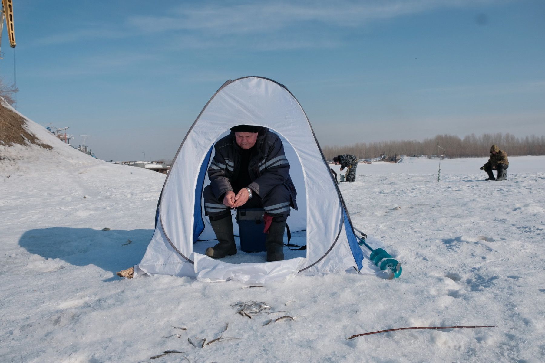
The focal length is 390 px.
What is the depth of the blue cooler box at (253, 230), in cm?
343.8
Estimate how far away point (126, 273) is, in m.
2.68
